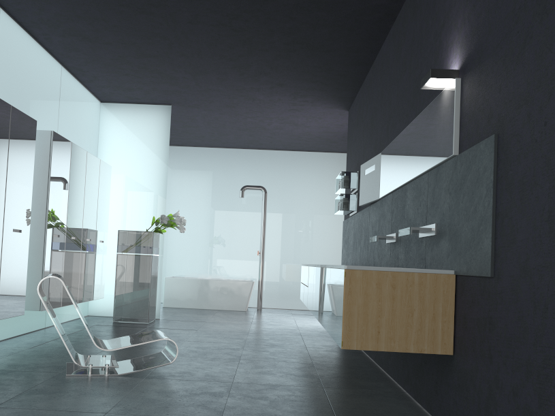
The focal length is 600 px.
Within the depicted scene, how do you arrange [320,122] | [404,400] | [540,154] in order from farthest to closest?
1. [320,122]
2. [404,400]
3. [540,154]

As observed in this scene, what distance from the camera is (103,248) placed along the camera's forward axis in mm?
9735

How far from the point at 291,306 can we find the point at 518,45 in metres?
11.4

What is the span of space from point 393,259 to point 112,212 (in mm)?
6049

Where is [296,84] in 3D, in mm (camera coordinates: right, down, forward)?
(283, -1864, 9207)

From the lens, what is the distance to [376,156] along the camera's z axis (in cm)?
716

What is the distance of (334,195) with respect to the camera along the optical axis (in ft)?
47.4

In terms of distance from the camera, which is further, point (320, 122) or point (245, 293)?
point (245, 293)

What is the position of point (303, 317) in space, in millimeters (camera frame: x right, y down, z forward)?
(526, 2235, 12256)

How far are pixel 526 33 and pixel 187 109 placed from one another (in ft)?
27.5

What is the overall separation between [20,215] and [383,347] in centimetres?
436

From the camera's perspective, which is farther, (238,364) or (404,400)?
(238,364)

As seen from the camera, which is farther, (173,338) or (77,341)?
(173,338)

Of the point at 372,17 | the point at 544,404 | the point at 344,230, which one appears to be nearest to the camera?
the point at 544,404

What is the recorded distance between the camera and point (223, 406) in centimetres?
438

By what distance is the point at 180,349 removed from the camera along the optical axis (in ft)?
23.1

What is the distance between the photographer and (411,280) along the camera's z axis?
13.2 ft

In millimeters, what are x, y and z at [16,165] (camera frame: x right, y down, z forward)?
(-2773, -450, 6331)

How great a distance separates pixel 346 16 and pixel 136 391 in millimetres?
4459

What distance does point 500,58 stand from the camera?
3501 millimetres

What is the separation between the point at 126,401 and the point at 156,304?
19.9ft

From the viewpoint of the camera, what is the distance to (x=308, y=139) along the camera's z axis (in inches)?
519

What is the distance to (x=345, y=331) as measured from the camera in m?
4.00
